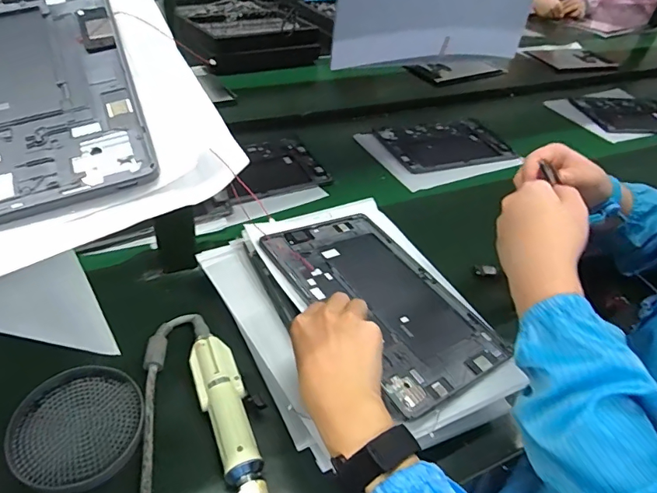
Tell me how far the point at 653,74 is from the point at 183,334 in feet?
5.438

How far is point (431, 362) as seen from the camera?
44.6 cm

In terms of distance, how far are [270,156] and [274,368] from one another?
1.555ft

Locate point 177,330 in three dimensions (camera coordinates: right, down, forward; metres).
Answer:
(-0.171, 0.094, 0.503)

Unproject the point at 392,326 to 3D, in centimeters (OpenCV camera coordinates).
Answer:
(6.5, 8.3, 47.0)

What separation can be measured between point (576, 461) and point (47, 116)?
0.404 metres

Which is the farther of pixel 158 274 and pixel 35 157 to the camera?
pixel 158 274

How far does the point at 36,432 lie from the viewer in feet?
1.322

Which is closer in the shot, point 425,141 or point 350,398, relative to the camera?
point 350,398

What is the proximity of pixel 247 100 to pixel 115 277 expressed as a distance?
1.991ft

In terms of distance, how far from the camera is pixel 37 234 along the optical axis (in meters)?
0.219

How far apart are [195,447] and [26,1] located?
37.6cm

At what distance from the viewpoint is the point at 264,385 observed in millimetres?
449

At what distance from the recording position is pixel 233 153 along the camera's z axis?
0.774 ft

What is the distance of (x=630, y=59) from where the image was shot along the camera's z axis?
1.803 metres

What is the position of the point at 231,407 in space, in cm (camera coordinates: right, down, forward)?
(-9.2, 15.2, 42.2)

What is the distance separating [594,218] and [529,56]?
1.159m

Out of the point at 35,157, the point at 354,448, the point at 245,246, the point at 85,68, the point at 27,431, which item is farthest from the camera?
the point at 245,246

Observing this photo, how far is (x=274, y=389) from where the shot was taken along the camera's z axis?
445mm

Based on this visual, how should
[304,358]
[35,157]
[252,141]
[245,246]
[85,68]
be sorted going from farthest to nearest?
[252,141] → [245,246] → [304,358] → [85,68] → [35,157]

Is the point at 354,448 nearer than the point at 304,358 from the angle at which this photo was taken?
Yes

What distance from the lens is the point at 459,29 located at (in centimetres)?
94.6

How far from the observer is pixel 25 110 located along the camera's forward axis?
0.248 meters
